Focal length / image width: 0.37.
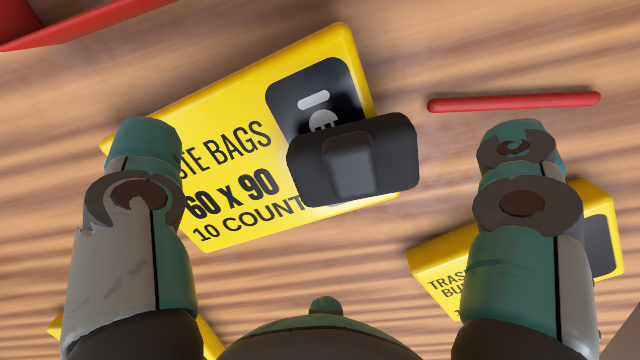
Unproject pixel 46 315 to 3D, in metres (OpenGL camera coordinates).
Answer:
(-0.645, -0.320, -0.599)

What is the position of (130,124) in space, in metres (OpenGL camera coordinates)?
(-0.068, 0.020, -0.091)

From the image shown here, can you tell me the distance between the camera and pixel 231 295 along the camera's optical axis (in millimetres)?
527

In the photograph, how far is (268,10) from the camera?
0.808 ft

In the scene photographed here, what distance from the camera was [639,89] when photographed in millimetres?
276

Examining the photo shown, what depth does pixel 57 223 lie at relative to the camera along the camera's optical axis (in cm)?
42.3

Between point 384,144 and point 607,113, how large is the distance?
0.290 meters

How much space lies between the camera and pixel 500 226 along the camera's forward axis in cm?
6.5

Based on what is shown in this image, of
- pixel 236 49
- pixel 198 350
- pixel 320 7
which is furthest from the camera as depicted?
pixel 236 49

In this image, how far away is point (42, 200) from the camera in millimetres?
395

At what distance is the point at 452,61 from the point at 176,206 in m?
0.295

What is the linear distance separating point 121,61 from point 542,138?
1.201 ft

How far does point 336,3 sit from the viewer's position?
0.792ft

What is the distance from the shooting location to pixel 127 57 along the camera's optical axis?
0.900 feet

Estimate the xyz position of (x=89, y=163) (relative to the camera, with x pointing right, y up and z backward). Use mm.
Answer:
(-320, 23, -353)

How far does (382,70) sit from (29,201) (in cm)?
55.7

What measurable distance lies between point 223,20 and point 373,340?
0.990 ft

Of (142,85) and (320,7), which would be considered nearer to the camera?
(320,7)

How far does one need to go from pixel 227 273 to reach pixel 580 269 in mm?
515

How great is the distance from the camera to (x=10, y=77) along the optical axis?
0.290m

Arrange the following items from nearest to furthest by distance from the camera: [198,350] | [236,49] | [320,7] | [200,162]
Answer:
[198,350] → [320,7] → [236,49] → [200,162]

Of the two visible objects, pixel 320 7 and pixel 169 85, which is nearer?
pixel 320 7

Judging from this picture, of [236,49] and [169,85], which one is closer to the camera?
[236,49]
